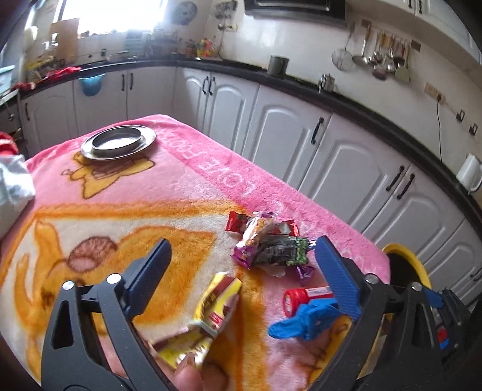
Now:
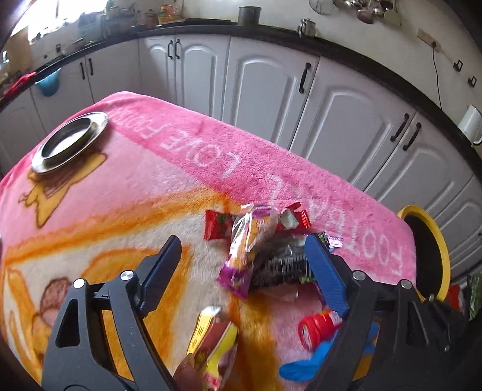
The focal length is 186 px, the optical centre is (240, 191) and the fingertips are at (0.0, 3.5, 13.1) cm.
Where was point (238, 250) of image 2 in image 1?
[249, 234]
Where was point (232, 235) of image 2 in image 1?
[245, 228]
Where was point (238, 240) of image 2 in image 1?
[249, 230]
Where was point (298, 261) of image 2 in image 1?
[287, 248]
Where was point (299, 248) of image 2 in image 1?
[288, 241]
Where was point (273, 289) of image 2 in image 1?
[268, 266]
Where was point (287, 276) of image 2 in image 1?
[278, 258]
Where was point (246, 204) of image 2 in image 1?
[257, 212]
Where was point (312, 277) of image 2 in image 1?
[295, 261]
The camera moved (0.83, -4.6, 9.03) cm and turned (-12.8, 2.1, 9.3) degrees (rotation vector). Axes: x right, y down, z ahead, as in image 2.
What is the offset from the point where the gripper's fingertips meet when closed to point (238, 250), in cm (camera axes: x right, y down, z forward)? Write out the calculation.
In image 1: (249, 234)
Lens distortion: small
Without the rotation = (249, 234) rotated by (12.8, -2.1, -9.3) degrees = (245, 190)
Shift in y = 190 - 250 = -60 px
Pixels from centre = 190 - 191 = -1 px
Depth = (focal length * move down - pixels from centre * move ahead) / shift = (186 * (-4.6) - (-1) * 9.03) / (-60) = (-855.6 - (-9.03)) / (-60) = -846.57 / (-60) = 14.1 cm
Right of the camera = (x - centre x) * depth / focal length = (238 - 240) * 14.1 / 186 = -0.2 cm
Down from the camera = (y - centre y) * depth / focal length = (250 - 191) * 14.1 / 186 = 4.5 cm
Offset = (right, down, depth) - fingertips = (-0.2, 4.5, 14.1) - (0.0, 3.5, 13.1) = (-0.2, 1.0, 1.0) cm
Between the fingers? maybe
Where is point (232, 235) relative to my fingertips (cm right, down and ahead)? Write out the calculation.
In image 1: (245, 228)
Lens distortion: small
Without the rotation = (245, 228) rotated by (12.8, -2.1, -9.3) degrees = (241, 185)
Shift in y = 185 - 235 = -50 px
Pixels from centre = 185 - 191 = -6 px
Depth = (focal length * move down - pixels from centre * move ahead) / shift = (186 * (-4.6) - (-6) * 9.03) / (-50) = (-855.6 - (-54.18)) / (-50) = -801.42 / (-50) = 16.0 cm
Right of the camera = (x - centre x) * depth / focal length = (232 - 240) * 16.0 / 186 = -0.7 cm
Down from the camera = (y - centre y) * depth / focal length = (235 - 191) * 16.0 / 186 = 3.8 cm
Offset = (right, down, depth) - fingertips = (-0.7, 3.8, 16.0) - (0.0, 3.5, 13.1) = (-0.7, 0.3, 2.9) cm
Between the fingers? no
